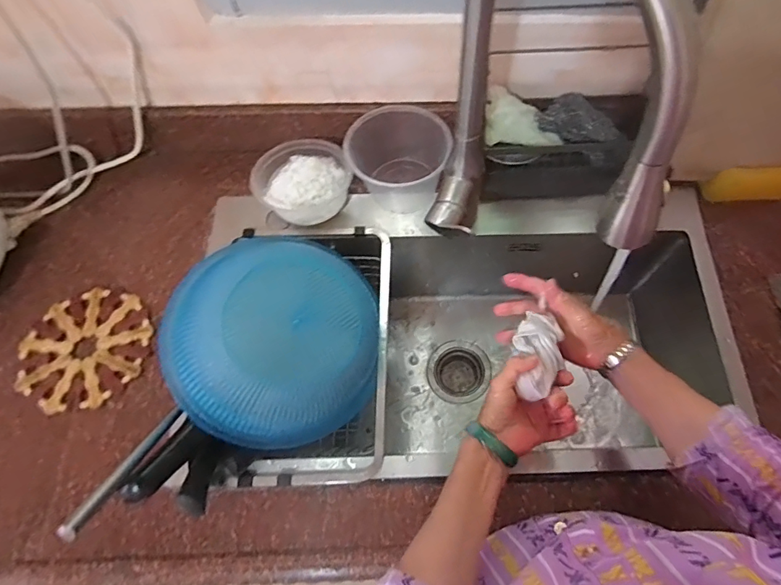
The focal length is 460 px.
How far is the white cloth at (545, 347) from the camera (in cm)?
50.3
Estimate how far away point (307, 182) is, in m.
0.618
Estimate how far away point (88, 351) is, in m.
0.581
